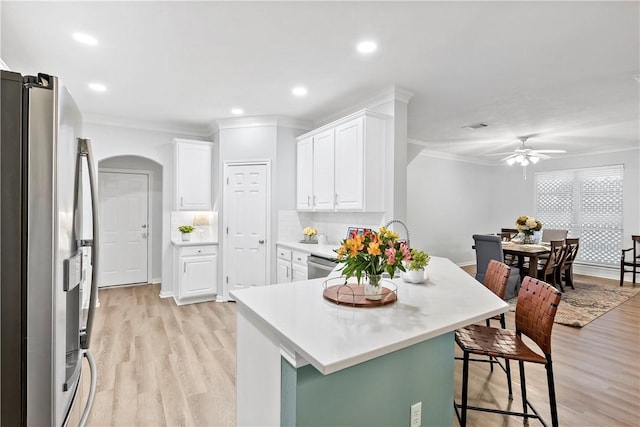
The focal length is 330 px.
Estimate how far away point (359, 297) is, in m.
1.668
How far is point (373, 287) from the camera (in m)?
1.617
